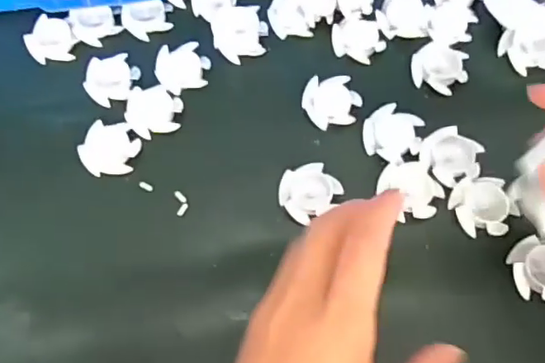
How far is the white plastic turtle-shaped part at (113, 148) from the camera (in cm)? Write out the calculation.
Endpoints: (76, 147), (141, 147)
Physical size ≈ 4.6 cm
Apparent size = 141 - 76 = 65 px
Focal length ≈ 540 px
Depth = focal length × physical size / apparent size = 540 × 4.6 / 65 = 38.2 cm
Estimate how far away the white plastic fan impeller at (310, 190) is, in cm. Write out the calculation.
Endpoints: (280, 205), (324, 165)
Physical size ≈ 4.0 cm
Apparent size = √((324 - 280)² + (205 - 165)²) = 59 px
Depth = focal length × physical size / apparent size = 540 × 4.0 / 59 = 36.6 cm
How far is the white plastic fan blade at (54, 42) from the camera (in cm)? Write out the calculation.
Endpoints: (23, 40), (78, 40)
Physical size ≈ 4.4 cm
Apparent size = 78 - 23 = 55 px
Depth = focal length × physical size / apparent size = 540 × 4.4 / 55 = 43.2 cm
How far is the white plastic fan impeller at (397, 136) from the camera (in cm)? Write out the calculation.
Endpoints: (362, 125), (424, 125)
Physical size ≈ 4.4 cm
Apparent size = 424 - 362 = 62 px
Depth = focal length × physical size / apparent size = 540 × 4.4 / 62 = 38.3 cm
